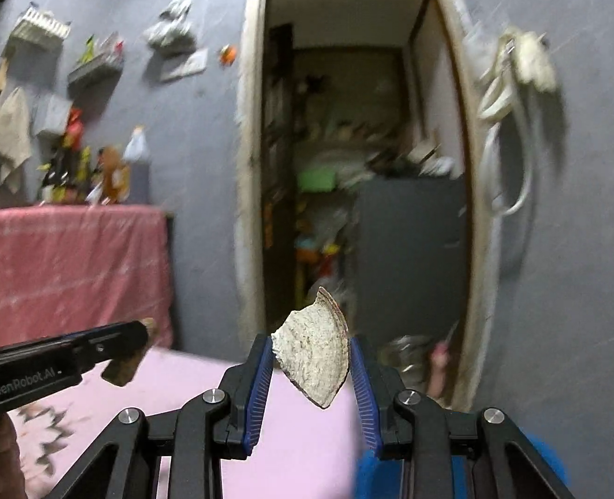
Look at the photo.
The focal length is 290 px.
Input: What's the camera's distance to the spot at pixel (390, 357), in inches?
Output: It's 37.5 in away.
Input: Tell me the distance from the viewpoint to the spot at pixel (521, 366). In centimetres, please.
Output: The depth is 61.9 cm.
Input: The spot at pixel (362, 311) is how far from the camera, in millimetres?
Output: Around 1141 mm.
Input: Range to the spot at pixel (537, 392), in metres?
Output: That's 0.514 m.
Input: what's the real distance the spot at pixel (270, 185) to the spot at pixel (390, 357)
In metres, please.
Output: It's about 1.095 m.
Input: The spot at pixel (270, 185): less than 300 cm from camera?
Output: yes
